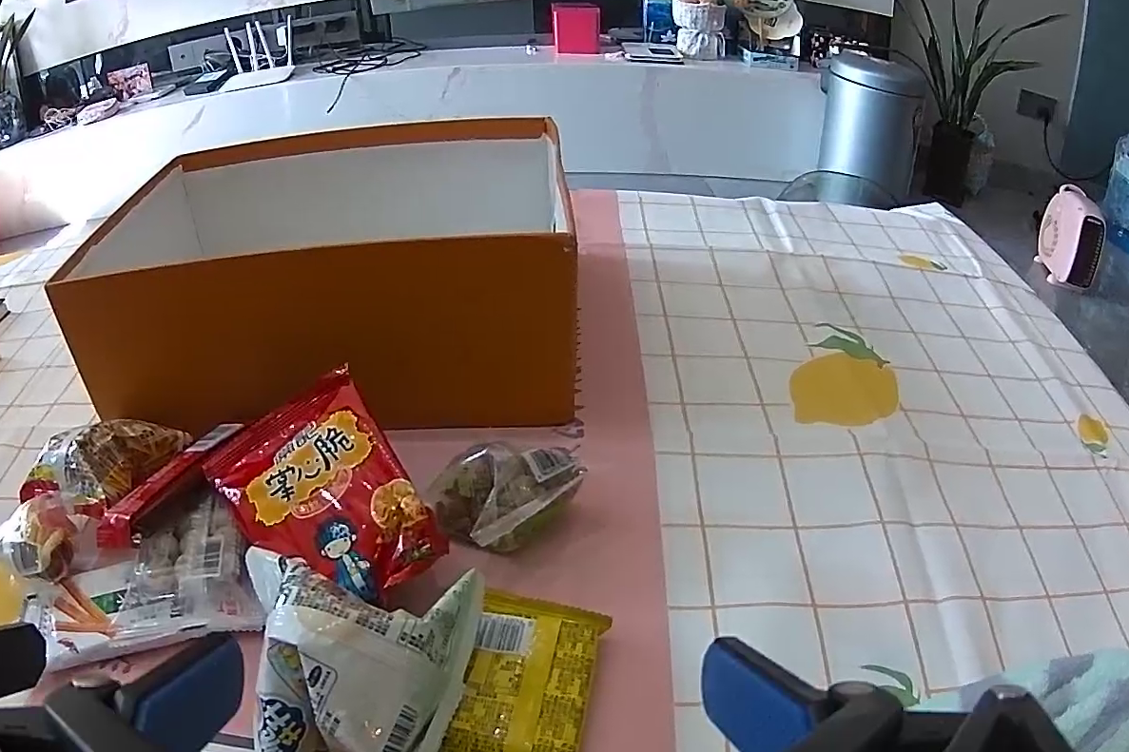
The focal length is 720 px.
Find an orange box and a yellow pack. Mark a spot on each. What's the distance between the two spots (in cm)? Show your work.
Orange box: pixel (409, 254), depth ≈ 32.2 cm
Yellow pack: pixel (515, 730), depth ≈ 25.2 cm
Gap in the image plane ≈ 20.3 cm
Depth gap = 32.2 - 25.2 = 7.0 cm
Straight-line distance = √(gap in the image plane² + depth gap²) = √(20.3² + 7.0²) = 21.5 cm
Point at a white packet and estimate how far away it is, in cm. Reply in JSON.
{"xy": [382, 679], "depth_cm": 22.8}
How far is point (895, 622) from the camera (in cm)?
28.2
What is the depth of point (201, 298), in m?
0.34
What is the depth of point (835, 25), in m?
1.52
